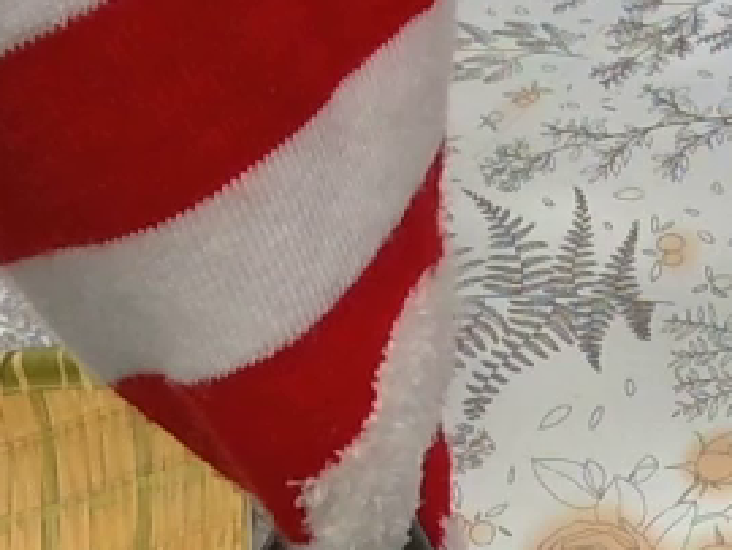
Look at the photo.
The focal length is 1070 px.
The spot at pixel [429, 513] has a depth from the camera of 114 mm.
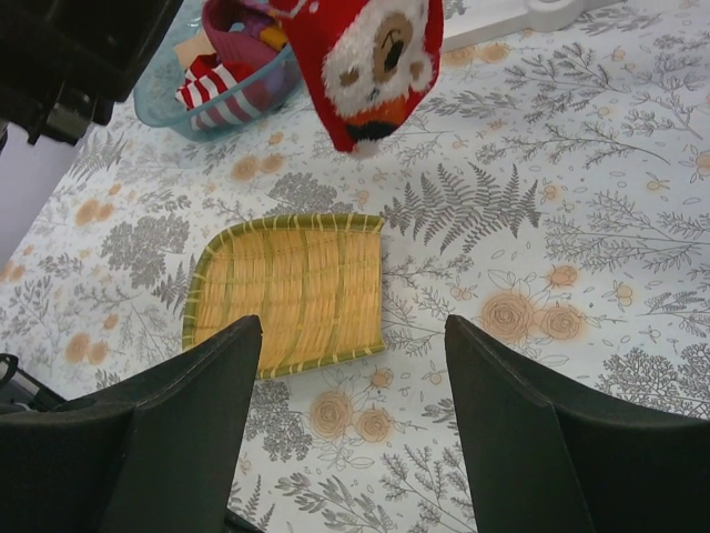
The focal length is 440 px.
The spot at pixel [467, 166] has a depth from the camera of 428 mm.
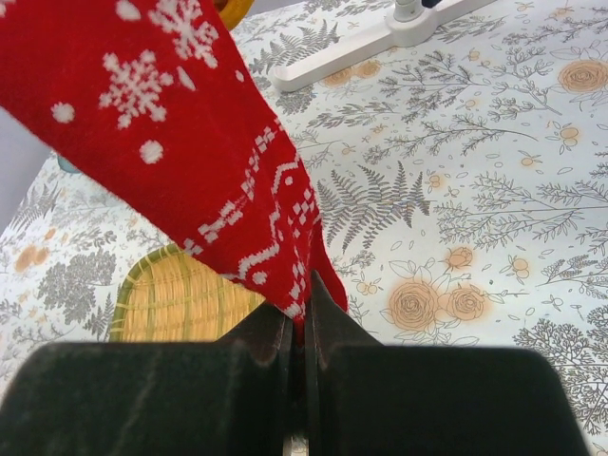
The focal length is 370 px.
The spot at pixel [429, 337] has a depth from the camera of 294 mm.
